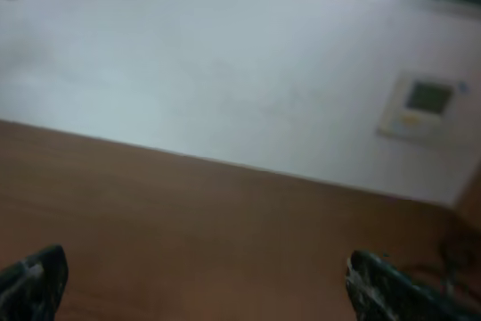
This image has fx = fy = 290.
Input: Measure longest side of the small display at pixel (430, 96).
Options: 3 inches | 2 inches
Output: 3 inches
Input: Please work out how wide the small display at pixel (430, 96) is. No need to be exact.
Output: 2 inches
Input: I want to know how far the small display at pixel (430, 96) is from the camera.
Options: 44 inches | 22 inches
Output: 22 inches
